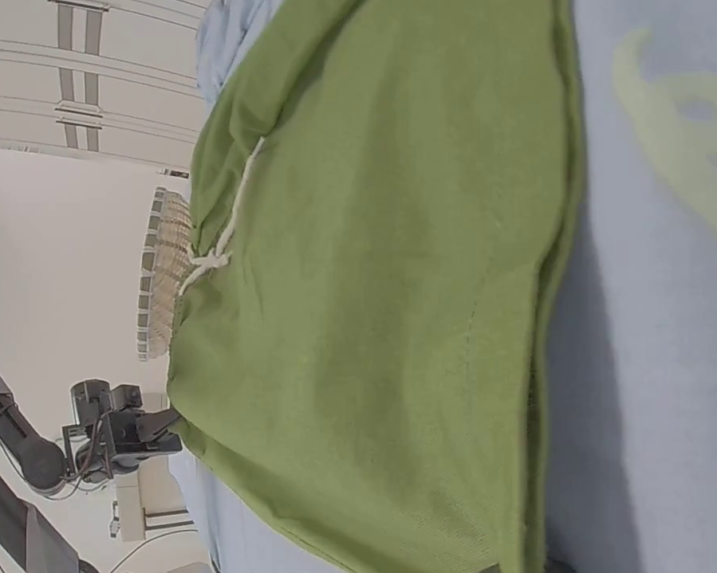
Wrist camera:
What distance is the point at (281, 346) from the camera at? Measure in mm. 183 mm.
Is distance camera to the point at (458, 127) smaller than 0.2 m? Yes.
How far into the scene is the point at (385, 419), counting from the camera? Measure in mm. 117 mm.
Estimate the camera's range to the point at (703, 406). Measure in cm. 4.8 cm.
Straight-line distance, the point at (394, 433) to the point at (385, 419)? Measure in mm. 5 mm.
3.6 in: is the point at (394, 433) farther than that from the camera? Yes.
